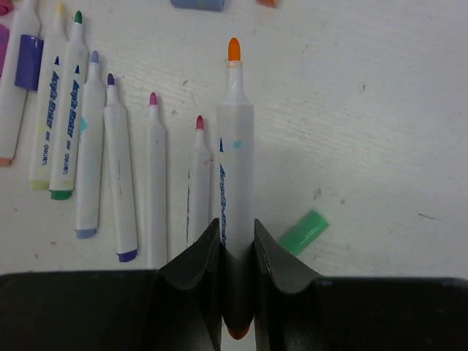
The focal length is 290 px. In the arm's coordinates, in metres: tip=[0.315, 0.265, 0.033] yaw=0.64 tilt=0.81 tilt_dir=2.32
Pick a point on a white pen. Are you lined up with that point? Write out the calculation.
White pen: pixel (118, 142)
Where the gripper would land if lowered straight down: (241, 207)
Error right in the image ~ -0.072 m
Error up in the image ~ 0.039 m
Image right, in the arm's axes = (cos(yaw), sin(yaw)) = (cos(0.64), sin(0.64)) = (0.802, 0.597)
Image up, in the arm's axes = (-sin(yaw), cos(yaw)) = (-0.597, 0.802)
Move = error right * image right + error up * image up = -0.072 * (0.802, 0.597) + 0.039 * (-0.597, 0.802) = (-0.081, -0.012) m
New position = tip + move = (0.315, 0.265) + (-0.081, -0.012) = (0.234, 0.253) m
Distance to move = sqrt((-0.081)**2 + (-0.012)**2) = 0.082 m
Lined up (within 0.02 m)? 0.082 >= 0.02, so no
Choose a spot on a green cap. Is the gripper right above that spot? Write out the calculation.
Green cap: pixel (300, 237)
Where the gripper would land if lowered straight down: (241, 207)
Error right in the image ~ 0.034 m
Error up in the image ~ -0.016 m
Image right, in the arm's axes = (cos(yaw), sin(yaw)) = (cos(0.64), sin(0.64)) = (0.802, 0.597)
Image up, in the arm's axes = (-sin(yaw), cos(yaw)) = (-0.597, 0.802)
Move = error right * image right + error up * image up = 0.034 * (0.802, 0.597) + (-0.016) * (-0.597, 0.802) = (0.037, 0.007) m
New position = tip + move = (0.315, 0.265) + (0.037, 0.007) = (0.352, 0.272) m
Distance to move = sqrt(0.037**2 + 0.007**2) = 0.038 m
Lined up (within 0.02 m)? 0.038 >= 0.02, so no
